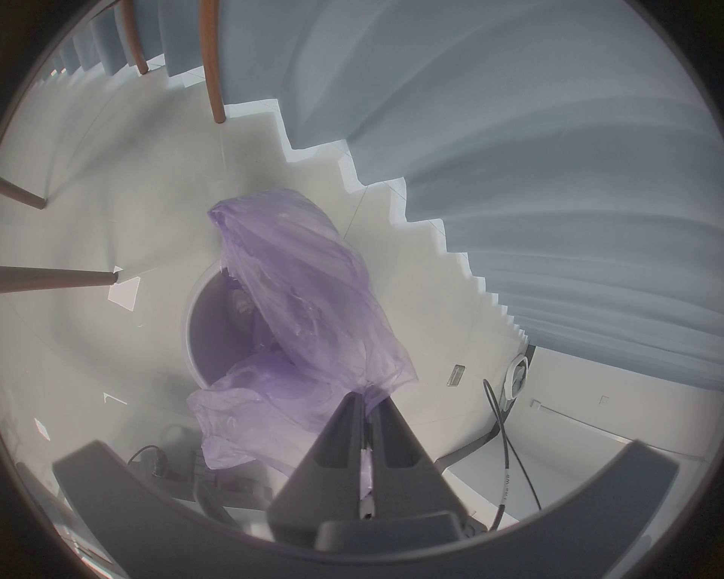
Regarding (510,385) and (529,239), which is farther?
(510,385)

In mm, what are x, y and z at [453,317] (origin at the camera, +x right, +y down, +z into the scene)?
(381, 115, 767)

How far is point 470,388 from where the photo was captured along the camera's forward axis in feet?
3.19

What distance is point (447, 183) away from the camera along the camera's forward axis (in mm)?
386

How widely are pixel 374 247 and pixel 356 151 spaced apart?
25.5 cm

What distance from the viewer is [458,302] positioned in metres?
0.77

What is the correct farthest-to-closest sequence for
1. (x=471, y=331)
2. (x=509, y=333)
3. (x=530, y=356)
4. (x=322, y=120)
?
(x=530, y=356)
(x=509, y=333)
(x=471, y=331)
(x=322, y=120)

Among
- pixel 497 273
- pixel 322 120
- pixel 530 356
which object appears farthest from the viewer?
pixel 530 356

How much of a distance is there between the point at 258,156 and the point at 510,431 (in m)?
2.65

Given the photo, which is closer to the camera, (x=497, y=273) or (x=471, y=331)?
(x=497, y=273)

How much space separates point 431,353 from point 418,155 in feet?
2.18

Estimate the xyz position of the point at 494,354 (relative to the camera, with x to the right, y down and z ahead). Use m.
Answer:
(0.854, 0.415, 1.082)

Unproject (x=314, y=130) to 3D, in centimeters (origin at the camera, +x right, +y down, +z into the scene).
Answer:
(-9.4, -31.2, 31.0)

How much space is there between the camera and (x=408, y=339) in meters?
0.65

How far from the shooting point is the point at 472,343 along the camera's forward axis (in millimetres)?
888

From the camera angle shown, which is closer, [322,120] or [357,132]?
[322,120]

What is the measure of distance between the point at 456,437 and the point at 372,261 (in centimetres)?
132.8

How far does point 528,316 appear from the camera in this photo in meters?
0.91

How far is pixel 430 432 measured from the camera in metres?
0.84

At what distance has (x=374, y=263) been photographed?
1.794 ft

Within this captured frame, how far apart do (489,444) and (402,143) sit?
88.21 inches

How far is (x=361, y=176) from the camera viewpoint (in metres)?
0.43

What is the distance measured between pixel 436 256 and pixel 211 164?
70.9 centimetres
